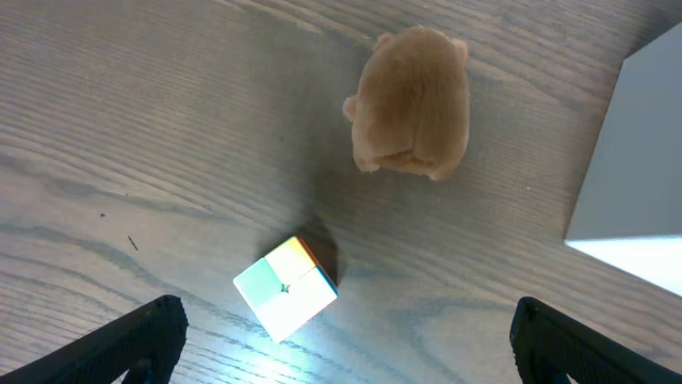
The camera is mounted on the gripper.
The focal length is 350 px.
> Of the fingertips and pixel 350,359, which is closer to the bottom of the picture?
Pixel 350,359
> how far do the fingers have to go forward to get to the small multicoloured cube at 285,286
10.2 centimeters
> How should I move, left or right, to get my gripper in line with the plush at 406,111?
Right
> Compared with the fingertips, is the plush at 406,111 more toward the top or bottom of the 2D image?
Top
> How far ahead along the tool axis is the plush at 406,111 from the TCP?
15.2 centimeters
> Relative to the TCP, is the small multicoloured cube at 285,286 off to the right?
No
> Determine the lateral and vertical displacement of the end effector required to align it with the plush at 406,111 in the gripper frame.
4.1 centimeters to the right, 2.1 centimeters up
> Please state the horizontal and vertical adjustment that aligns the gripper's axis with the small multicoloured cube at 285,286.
3.7 centimeters to the left, 8.0 centimeters down
